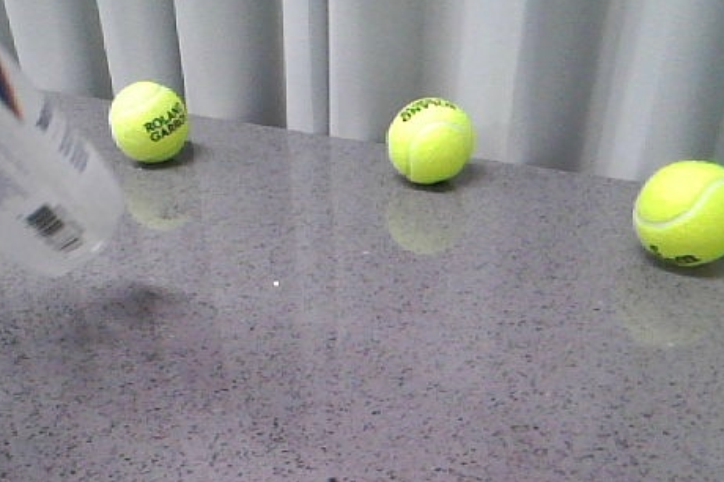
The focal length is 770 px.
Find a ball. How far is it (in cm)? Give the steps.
Location: (693, 207)
Endpoints: (691, 161), (691, 265)
Size in pixels = 265 - 161 = 104 px
Actual size ≈ 6.5 cm
Depth = focal length * actual size / size in pixels = 770 * 6.5 / 104 = 48.1 cm
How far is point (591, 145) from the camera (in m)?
0.669
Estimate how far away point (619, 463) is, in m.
0.369
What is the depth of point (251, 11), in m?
0.730
